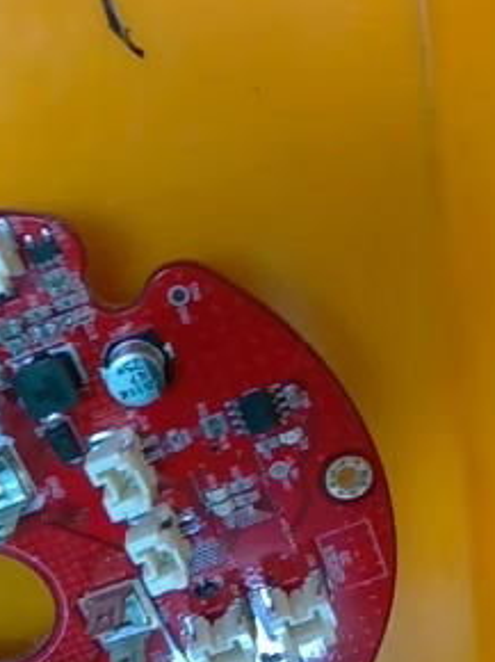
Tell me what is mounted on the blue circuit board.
The circuit board is red, not blue, and it carries white connectors, dark chips and a silver capacitor.
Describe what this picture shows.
A curved red circuit board with electronic components and pale connectors lies on a yellow-orange surface, with a small dark thin piece near the top.
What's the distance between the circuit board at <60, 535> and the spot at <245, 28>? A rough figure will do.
My estimate is 64 millimetres.
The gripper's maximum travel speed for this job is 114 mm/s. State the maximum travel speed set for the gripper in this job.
The maximum travel speed is 114 mm/s.
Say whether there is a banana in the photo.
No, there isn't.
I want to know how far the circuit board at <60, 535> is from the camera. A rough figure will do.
I'd estimate 109 millimetres.
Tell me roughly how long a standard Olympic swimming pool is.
A standard Olympic swimming pool is 50 metres long.
